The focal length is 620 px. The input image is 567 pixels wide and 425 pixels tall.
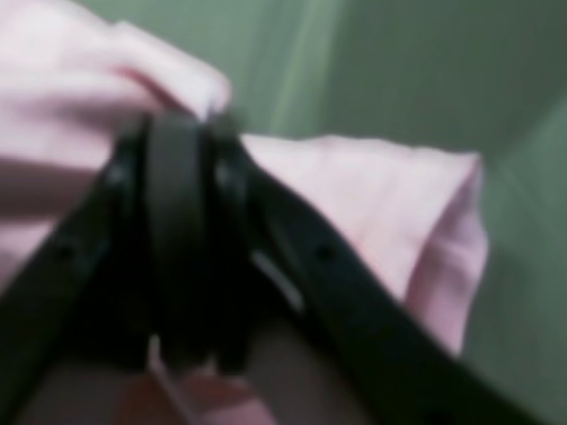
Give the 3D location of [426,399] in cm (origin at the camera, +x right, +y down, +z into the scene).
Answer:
(1.4, 1.8, 6.3)

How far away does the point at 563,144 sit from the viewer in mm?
265

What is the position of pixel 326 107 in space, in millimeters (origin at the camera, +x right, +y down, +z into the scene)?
(17, -43, 260)

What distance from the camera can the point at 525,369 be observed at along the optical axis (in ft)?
0.74

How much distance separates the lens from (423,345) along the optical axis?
0.230 feet

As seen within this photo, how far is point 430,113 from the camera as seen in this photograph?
0.27m

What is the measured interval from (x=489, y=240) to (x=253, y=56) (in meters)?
0.12

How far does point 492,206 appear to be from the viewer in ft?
0.82

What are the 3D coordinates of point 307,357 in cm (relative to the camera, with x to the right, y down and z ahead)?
(0.3, 1.8, 7.6)

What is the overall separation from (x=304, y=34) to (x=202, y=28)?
45mm

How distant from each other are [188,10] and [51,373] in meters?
0.23

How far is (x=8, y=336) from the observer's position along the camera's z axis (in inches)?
2.59

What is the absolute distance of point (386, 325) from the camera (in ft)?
0.24

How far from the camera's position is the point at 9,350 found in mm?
64

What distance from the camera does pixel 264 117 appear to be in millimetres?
255

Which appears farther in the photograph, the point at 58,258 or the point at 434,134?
the point at 434,134

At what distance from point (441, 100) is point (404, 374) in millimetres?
218

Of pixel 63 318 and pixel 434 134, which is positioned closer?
pixel 63 318

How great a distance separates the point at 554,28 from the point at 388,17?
0.238 ft

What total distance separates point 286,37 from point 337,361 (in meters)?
0.22
